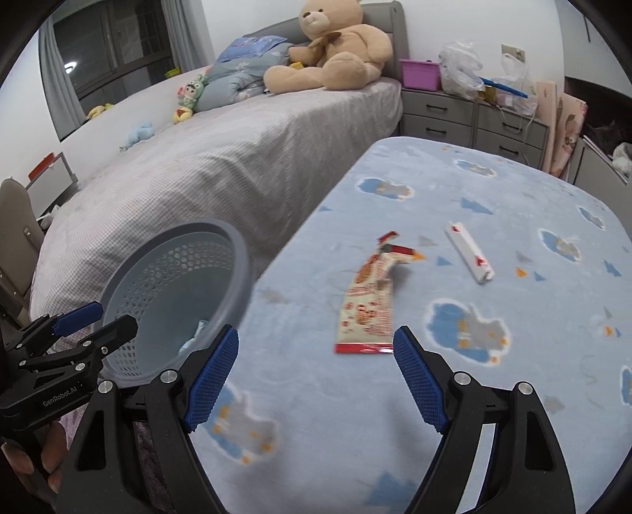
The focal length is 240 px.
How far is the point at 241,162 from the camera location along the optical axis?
492 millimetres

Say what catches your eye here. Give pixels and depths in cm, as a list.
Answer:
- white strip wrapper (470, 253): 22.1 cm
- blue cloud-print blanket (494, 222): 26.4 cm
- red-and-cream snack wrapper (367, 305): 19.4 cm

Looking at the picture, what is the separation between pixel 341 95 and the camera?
0.769m

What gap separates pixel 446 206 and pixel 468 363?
219 mm

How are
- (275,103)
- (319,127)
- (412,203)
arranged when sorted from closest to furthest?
(412,203) < (319,127) < (275,103)

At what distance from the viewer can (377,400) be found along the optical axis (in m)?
0.158

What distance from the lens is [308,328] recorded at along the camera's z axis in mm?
210

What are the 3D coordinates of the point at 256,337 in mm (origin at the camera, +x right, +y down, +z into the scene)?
(-55, 66, 210)

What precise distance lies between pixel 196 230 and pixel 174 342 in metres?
0.237

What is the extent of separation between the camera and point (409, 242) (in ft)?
0.863

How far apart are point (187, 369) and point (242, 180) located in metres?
0.503

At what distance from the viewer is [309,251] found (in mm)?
276

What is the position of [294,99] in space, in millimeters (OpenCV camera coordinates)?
(-83, -625, 761)

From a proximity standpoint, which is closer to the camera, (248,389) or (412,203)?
(248,389)

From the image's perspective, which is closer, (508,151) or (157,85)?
(508,151)

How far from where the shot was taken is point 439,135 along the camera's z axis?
1.187m

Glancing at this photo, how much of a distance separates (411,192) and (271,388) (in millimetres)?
313

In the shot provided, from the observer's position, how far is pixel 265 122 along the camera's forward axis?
0.547 meters
